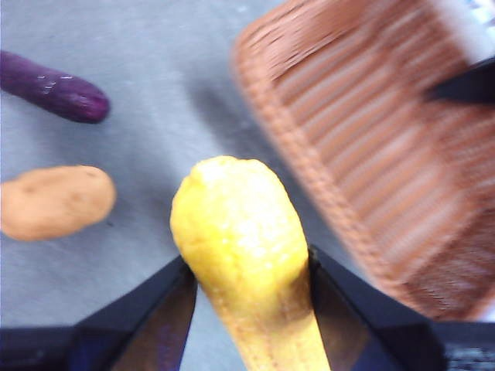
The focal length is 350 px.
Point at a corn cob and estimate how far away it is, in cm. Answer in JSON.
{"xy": [240, 240], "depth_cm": 12.1}
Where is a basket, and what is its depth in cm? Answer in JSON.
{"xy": [371, 178], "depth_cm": 39.2}
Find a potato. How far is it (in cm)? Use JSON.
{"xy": [56, 202], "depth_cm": 28.2}
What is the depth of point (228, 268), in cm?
12.4
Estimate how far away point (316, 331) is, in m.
0.15
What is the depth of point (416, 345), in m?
0.09
